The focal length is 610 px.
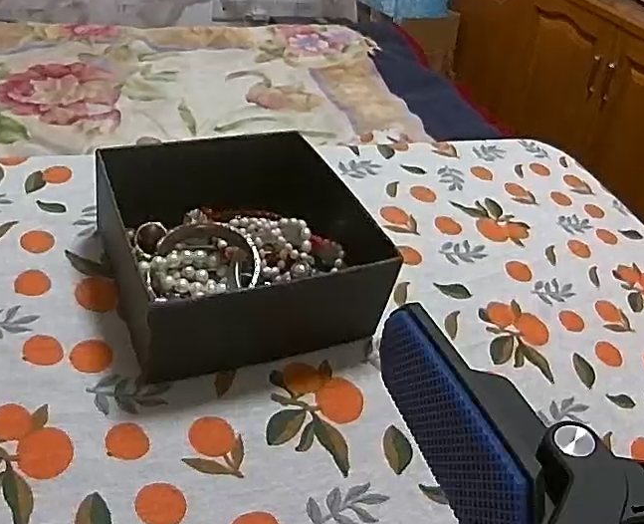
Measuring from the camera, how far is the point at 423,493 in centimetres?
26.8

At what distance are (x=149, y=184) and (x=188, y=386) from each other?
0.127 metres

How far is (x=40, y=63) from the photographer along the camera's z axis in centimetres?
115.0

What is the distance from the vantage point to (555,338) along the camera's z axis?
36.5 centimetres

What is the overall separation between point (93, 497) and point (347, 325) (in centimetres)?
15.0

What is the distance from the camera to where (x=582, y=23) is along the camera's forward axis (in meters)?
1.508

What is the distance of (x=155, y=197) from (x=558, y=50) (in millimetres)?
1572

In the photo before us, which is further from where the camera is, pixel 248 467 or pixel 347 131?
pixel 347 131

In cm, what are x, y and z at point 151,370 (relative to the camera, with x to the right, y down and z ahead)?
(-7.6, 5.1, 27.3)

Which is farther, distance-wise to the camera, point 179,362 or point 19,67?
point 19,67

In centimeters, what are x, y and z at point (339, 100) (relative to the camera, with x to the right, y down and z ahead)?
(4.3, -32.6, 123.4)

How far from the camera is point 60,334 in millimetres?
289

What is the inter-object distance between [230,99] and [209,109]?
6.8 cm

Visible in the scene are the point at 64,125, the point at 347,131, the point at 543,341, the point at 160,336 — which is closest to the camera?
the point at 160,336

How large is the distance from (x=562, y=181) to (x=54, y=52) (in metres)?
1.117

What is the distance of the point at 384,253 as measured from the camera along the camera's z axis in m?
0.314

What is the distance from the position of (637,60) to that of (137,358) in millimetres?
1511

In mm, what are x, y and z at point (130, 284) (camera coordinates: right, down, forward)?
(-89, 12, 279)

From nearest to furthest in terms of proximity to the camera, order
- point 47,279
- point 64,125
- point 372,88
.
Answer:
point 47,279
point 64,125
point 372,88

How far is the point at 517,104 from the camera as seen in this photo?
1.791 m

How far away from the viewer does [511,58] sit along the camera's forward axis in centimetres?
178.3

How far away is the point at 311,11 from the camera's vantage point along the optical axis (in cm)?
220.7

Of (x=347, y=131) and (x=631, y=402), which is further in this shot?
(x=347, y=131)
